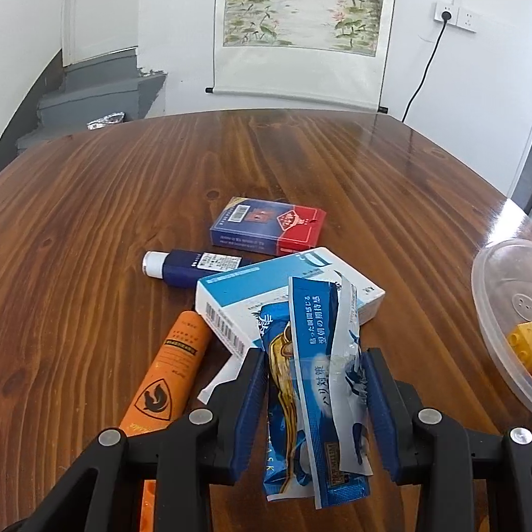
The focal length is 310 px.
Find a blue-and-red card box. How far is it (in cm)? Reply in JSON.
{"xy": [250, 224], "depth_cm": 26.3}
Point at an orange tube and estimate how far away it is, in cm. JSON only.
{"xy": [162, 395], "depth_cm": 14.6}
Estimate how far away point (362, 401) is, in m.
0.10
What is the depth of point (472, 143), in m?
1.06
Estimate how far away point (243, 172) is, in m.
0.38
